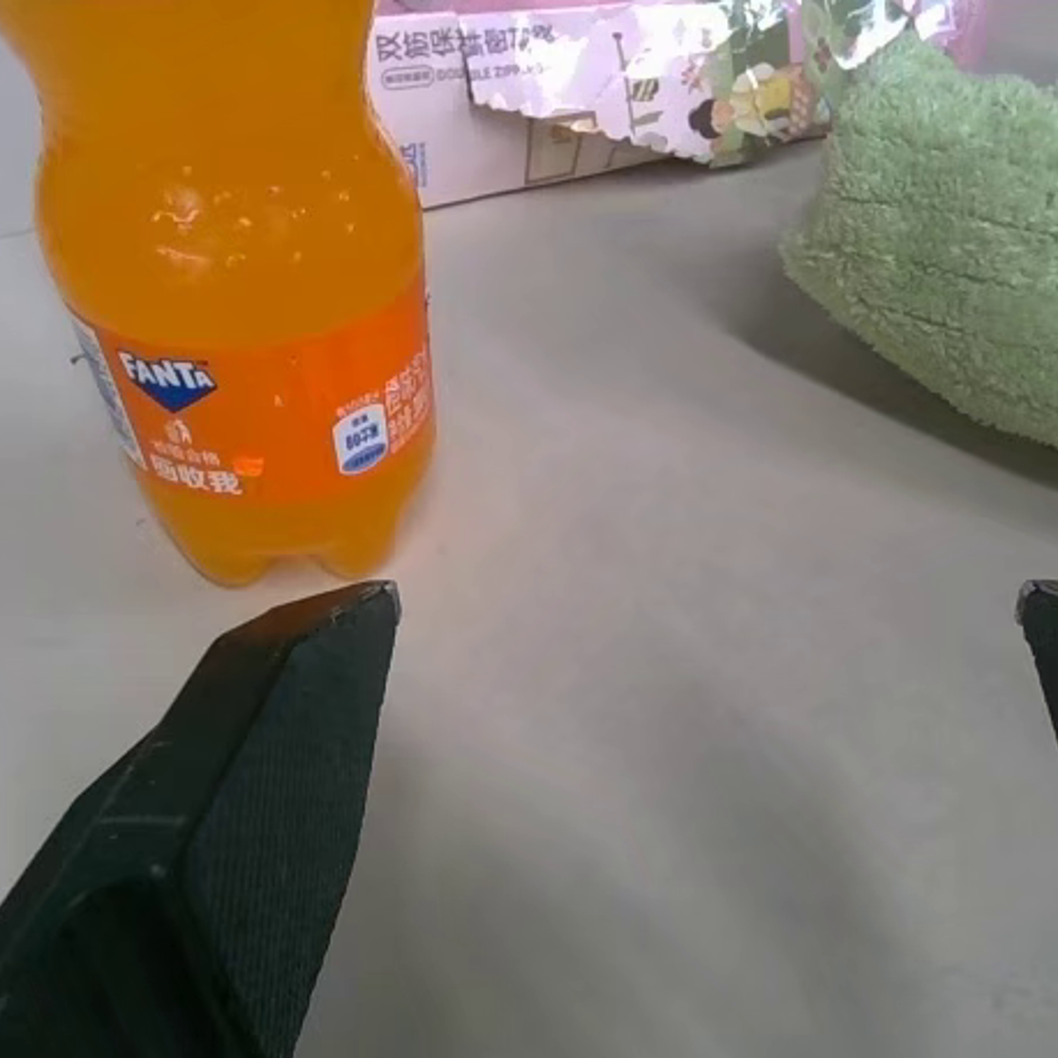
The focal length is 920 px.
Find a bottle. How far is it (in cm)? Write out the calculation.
Pixel: (250, 301)
Endpoints: (70, 313), (420, 230)
Apparent size = sqrt((420 - 70)**2 + (313 - 230)**2) = 360 px
Physical size ~ 5.1 cm
Depth = focal length * physical size / apparent size = 920 * 5.1 / 360 = 13.0 cm
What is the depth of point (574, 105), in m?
0.264
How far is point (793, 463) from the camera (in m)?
0.207
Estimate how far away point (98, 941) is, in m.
0.055
